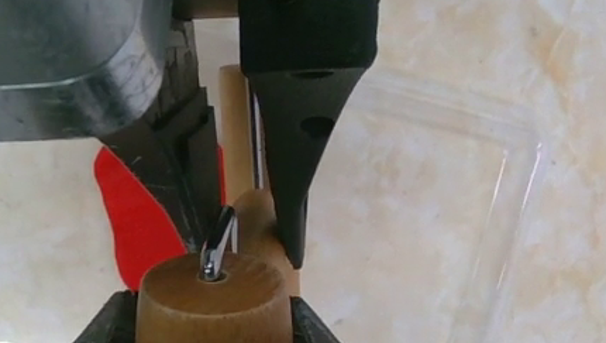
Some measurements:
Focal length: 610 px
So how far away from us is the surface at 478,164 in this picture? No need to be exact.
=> Depth: 41 cm.
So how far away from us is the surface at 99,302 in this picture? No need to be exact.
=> Depth: 34 cm.
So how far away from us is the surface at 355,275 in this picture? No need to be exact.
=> Depth: 39 cm.
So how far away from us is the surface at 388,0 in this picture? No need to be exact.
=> Depth: 38 cm.
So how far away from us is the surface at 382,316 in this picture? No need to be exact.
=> Depth: 40 cm.
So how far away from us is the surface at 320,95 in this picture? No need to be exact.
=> Depth: 13 cm.
